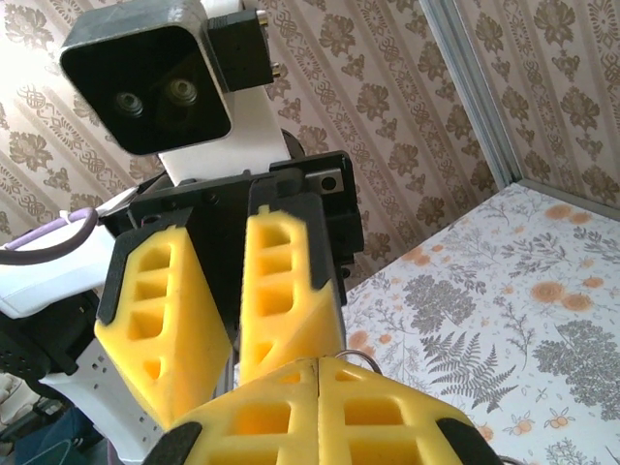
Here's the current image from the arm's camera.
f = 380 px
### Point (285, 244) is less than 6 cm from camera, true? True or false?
false

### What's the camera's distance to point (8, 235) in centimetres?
70.4

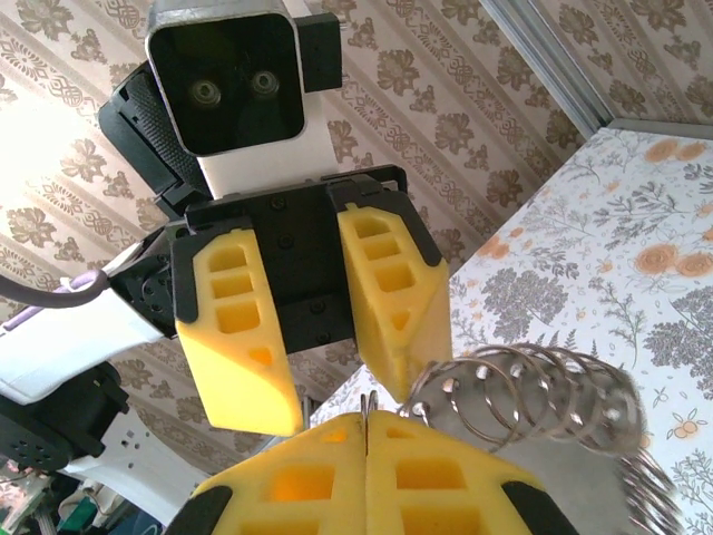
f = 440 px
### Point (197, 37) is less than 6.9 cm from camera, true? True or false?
false

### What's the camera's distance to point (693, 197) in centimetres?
47.0

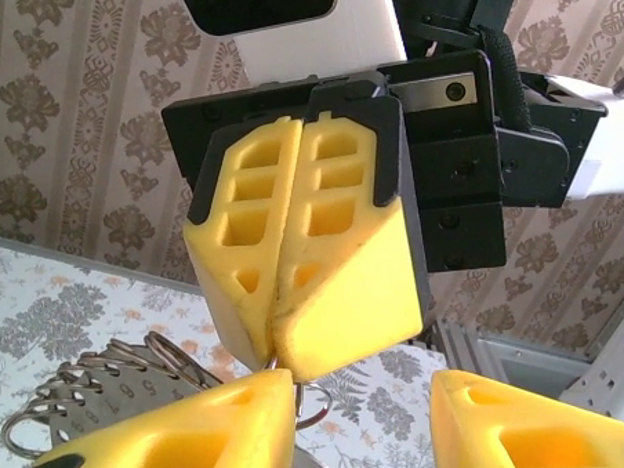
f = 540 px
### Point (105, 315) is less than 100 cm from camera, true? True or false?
true

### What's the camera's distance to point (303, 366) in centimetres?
10.3

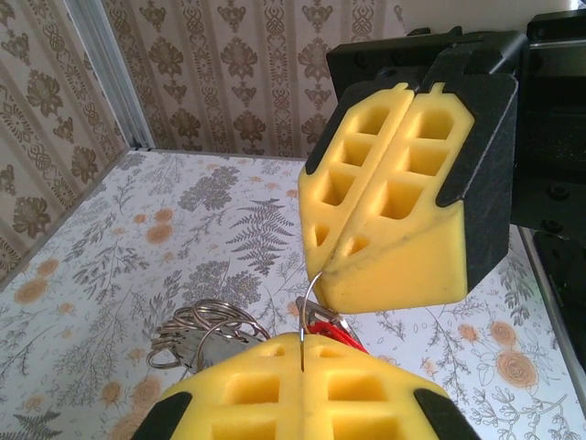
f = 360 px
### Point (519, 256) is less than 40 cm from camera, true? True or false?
false

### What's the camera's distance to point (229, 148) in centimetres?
77.3

